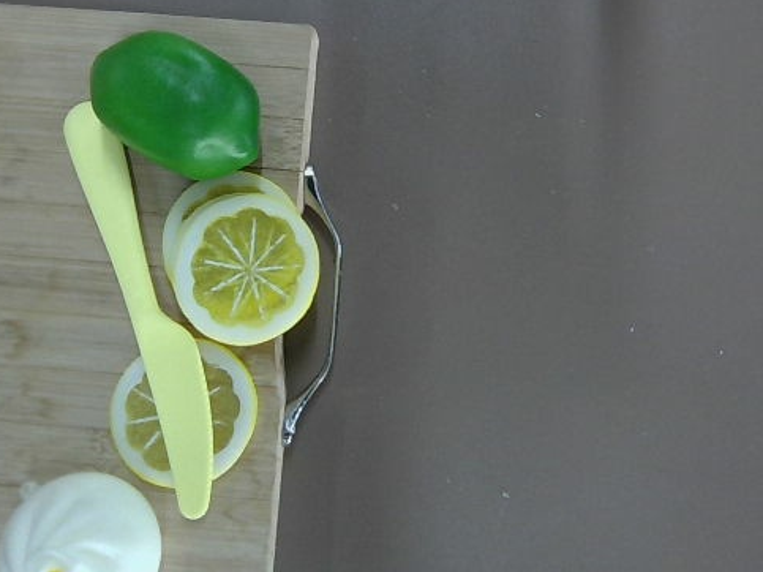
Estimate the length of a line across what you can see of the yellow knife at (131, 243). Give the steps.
True size ≈ 16.9 cm
Edge pixels: (88, 103), (210, 497)
Apparent size = √((210 - 88)² + (497 - 103)²) = 412 px
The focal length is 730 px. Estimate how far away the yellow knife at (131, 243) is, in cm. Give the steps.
Depth = focal length · true size / apparent size = 730 · 16.9 / 412 = 29.9 cm
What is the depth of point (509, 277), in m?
0.320
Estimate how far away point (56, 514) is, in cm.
26.6
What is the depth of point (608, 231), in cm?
32.3
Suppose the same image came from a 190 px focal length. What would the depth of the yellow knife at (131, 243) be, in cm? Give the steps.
Depth = focal length · true size / apparent size = 190 · 16.9 / 412 = 7.8 cm
